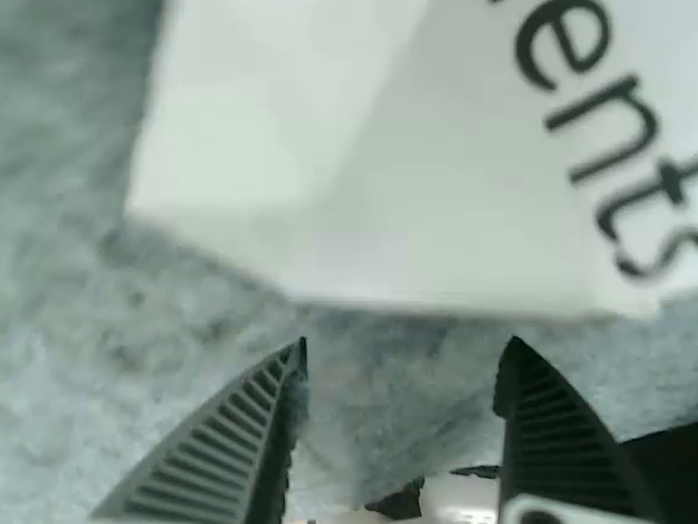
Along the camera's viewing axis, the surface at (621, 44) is 3.9 inches out.
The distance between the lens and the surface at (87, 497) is 7.9 inches.
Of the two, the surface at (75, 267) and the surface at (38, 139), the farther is the surface at (75, 267).
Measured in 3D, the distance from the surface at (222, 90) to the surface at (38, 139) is 1.4 inches.
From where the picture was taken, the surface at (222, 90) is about 3.8 inches away.
